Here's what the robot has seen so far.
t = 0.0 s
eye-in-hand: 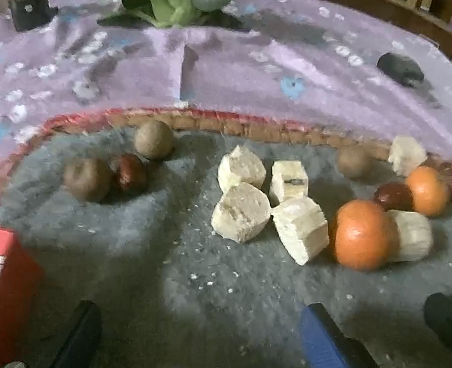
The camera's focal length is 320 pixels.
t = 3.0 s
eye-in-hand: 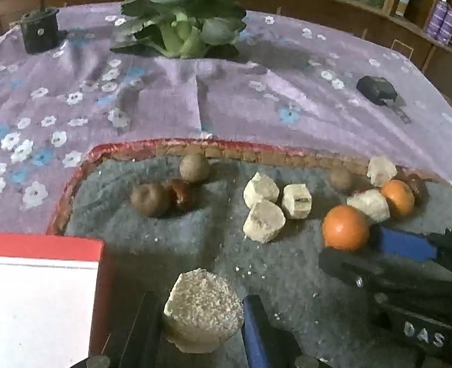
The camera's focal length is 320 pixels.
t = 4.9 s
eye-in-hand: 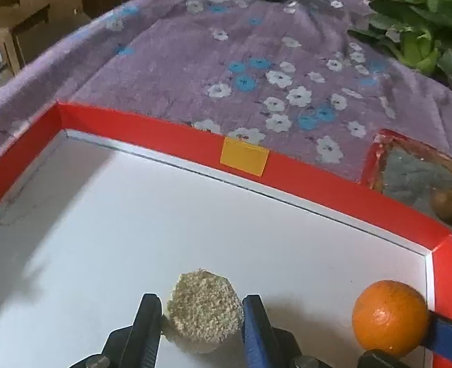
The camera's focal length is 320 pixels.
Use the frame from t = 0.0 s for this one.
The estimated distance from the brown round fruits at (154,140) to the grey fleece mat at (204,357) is 4.5 inches.
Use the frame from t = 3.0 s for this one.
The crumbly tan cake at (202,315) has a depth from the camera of 4.0 inches.
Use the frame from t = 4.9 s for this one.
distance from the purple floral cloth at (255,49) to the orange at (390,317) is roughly 10.9 inches
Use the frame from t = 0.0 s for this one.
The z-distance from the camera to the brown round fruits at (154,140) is 6.6 inches.
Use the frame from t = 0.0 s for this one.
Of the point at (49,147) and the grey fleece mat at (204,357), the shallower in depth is the grey fleece mat at (204,357).
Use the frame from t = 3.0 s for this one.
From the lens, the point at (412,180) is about 10.5 inches away.
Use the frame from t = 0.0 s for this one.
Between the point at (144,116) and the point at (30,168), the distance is 3.1 inches.
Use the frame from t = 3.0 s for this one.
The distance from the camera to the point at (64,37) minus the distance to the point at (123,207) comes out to 8.1 inches.
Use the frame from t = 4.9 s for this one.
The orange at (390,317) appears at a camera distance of 4.0 inches.
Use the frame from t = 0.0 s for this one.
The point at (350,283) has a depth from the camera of 5.7 inches.
